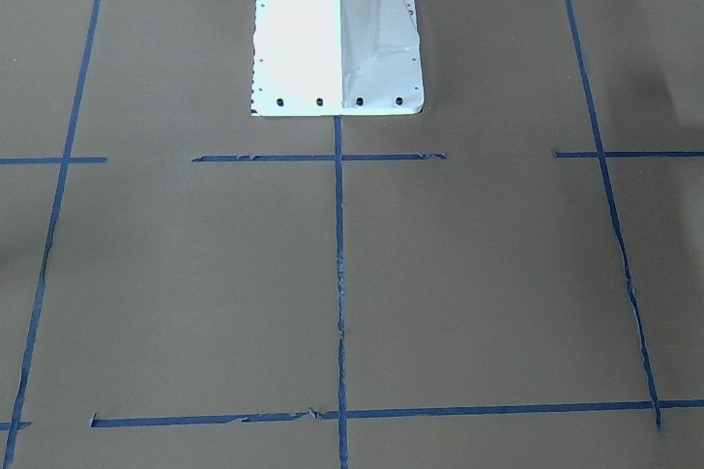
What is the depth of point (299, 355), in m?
0.865
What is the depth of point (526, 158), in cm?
101.3
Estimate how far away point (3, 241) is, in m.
0.916
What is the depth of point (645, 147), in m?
1.027
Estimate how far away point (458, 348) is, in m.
0.880
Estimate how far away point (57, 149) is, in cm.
97.6
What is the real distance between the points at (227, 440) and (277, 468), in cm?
7.0
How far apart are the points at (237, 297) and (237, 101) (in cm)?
34.2
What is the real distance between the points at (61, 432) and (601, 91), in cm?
93.5
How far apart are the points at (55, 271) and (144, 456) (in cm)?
29.2
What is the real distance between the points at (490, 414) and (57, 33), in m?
0.913
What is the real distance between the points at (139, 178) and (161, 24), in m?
0.306
